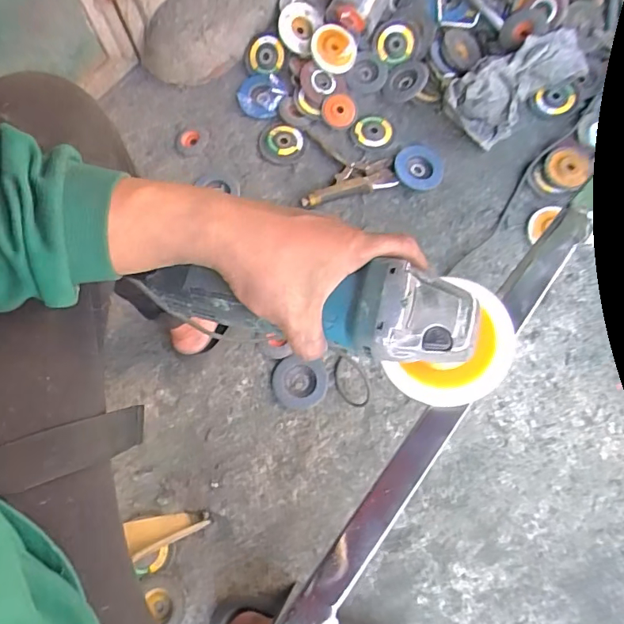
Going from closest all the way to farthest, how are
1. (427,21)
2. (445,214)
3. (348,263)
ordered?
(348,263) → (445,214) → (427,21)

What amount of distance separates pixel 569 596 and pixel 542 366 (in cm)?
34.9

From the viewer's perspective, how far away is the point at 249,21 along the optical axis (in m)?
0.999

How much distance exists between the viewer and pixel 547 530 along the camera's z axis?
0.756 meters

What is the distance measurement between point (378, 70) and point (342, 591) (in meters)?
0.980

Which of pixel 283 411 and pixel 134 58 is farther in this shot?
pixel 134 58

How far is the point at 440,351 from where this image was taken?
0.322 meters

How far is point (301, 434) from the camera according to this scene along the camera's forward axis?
2.666 ft

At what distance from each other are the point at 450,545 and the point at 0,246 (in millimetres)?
736

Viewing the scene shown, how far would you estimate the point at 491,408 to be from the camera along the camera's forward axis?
0.824 m

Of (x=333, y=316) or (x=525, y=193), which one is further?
(x=525, y=193)

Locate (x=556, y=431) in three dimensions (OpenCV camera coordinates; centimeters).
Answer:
(40.2, 19.6, 80.6)

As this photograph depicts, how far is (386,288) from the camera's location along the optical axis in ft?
1.037

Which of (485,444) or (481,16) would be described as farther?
(481,16)

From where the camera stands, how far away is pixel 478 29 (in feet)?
3.424

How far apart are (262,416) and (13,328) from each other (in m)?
0.539

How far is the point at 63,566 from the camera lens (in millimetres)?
291

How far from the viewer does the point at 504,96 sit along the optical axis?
95.3cm

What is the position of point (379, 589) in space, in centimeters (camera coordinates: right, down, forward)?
(10.2, 41.8, 73.8)

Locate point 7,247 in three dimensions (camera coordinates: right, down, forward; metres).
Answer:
(-0.164, -0.035, 0.264)

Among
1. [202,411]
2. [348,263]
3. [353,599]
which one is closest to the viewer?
[348,263]

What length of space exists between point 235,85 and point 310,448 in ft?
2.480

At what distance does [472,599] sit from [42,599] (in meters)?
0.657
